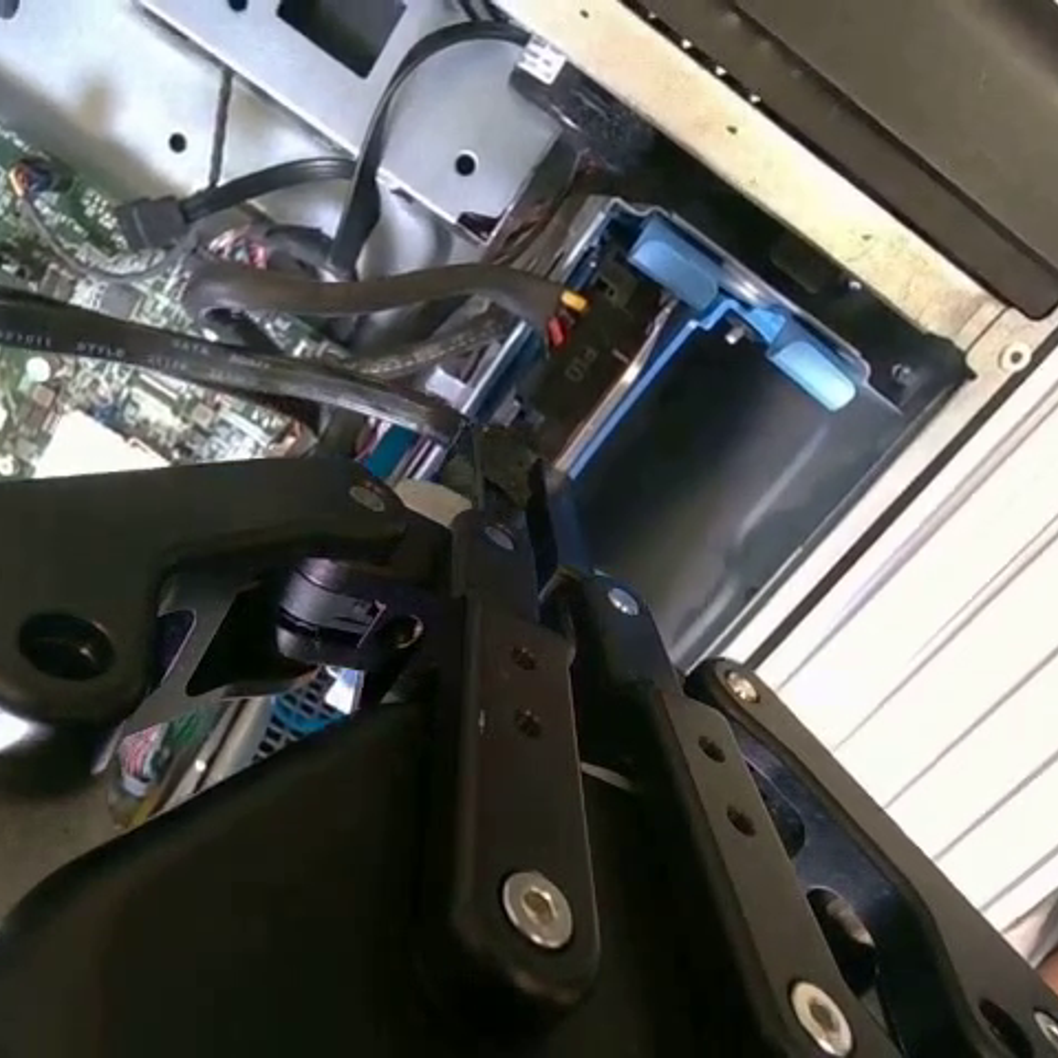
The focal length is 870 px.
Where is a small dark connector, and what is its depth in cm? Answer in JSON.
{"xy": [153, 221], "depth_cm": 26.0}
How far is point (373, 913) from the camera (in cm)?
6.6
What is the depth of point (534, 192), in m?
0.203
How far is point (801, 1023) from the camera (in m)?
0.063
